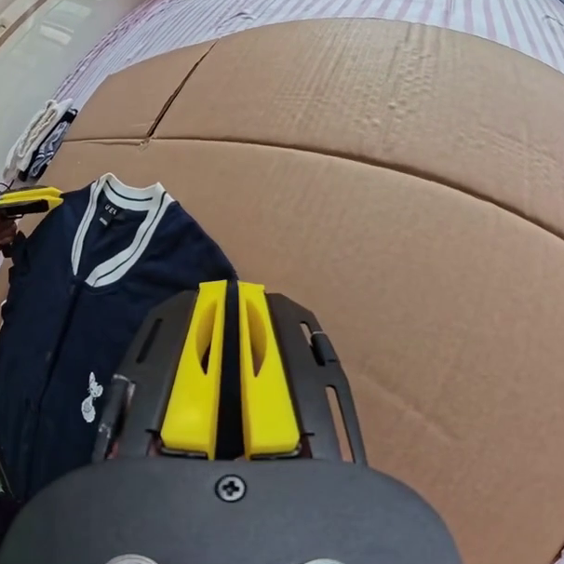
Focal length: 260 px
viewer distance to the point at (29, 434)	12 in.
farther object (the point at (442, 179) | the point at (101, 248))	The point at (101, 248).
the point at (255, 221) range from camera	11 in.
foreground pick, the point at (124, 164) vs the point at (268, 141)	The point at (268, 141).
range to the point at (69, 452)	10 in.
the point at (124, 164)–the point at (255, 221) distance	13 in.
